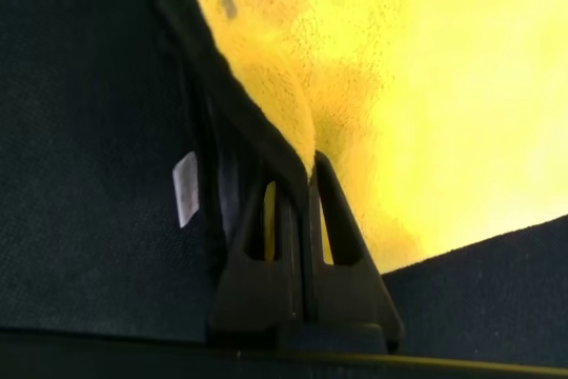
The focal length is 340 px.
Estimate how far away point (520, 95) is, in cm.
16.4
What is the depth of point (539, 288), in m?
0.205
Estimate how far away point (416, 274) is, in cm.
17.8
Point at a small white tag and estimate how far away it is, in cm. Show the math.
Position in the image: (185, 179)
Opposite edges: (184, 157), (187, 222)
Size in pixels = √((187 - 184)² + (222 - 157)²) = 65 px
Actual size ≈ 2.6 cm
Distance from the camera = focal length · actual size / size in pixels = 340 · 2.6 / 65 = 13.6 cm
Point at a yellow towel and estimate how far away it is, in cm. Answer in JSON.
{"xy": [438, 90], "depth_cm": 15.1}
